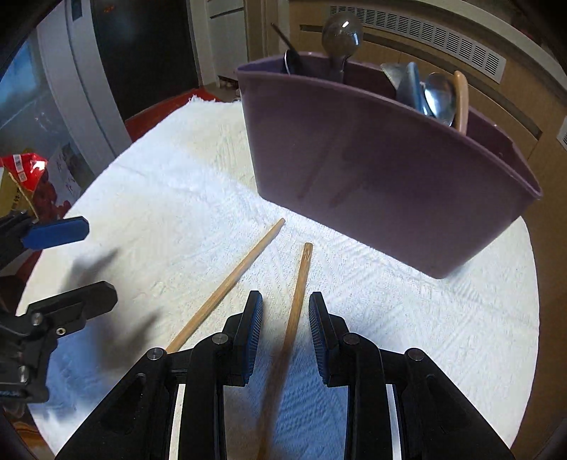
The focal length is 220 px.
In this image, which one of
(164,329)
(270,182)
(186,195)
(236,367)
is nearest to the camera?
(236,367)

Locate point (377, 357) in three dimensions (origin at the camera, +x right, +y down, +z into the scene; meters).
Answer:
(0.034, 0.043, 0.066)

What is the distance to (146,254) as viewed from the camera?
0.496ft

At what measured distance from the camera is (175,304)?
0.131m

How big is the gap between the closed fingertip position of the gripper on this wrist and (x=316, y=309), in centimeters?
2.8

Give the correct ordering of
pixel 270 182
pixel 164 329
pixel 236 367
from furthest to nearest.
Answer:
pixel 270 182 → pixel 164 329 → pixel 236 367

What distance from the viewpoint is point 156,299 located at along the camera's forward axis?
0.132m

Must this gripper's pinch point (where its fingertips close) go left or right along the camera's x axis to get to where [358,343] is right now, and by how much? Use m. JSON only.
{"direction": "right", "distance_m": 0.028}

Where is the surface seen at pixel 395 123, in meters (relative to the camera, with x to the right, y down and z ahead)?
(0.048, -0.050, 0.076)

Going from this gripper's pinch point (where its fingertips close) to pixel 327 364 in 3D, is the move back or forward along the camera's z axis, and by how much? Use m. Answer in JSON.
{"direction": "back", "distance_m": 0.058}

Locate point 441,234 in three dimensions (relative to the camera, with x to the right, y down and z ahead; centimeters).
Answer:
(9.4, -0.4, 10.6)

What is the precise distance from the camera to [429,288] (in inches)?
5.23

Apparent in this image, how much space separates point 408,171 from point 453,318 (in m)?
0.117

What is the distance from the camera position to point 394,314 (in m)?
0.126

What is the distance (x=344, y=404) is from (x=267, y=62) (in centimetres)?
22.1

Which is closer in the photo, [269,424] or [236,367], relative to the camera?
[236,367]

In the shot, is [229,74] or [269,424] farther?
[229,74]

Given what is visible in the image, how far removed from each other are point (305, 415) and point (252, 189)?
0.174 metres

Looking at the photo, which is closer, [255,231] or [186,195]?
[255,231]

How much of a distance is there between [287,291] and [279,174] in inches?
3.10

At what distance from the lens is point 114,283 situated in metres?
0.137

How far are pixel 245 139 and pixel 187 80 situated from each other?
222.2cm

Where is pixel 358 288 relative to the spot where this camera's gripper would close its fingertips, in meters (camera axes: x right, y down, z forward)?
(0.048, -0.005, 0.007)

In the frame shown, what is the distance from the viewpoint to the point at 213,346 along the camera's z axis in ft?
0.238

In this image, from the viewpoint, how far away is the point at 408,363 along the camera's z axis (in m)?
0.060

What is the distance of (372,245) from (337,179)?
0.195ft

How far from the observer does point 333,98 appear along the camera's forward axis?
0.268ft
